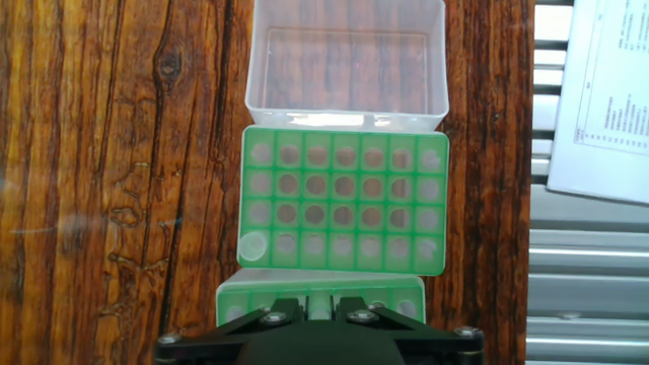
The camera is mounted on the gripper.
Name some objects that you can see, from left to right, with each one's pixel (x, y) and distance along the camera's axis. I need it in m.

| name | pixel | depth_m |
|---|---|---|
| green tube rack box | [311, 199] | 0.268 |
| white printed paper | [601, 143] | 0.403 |

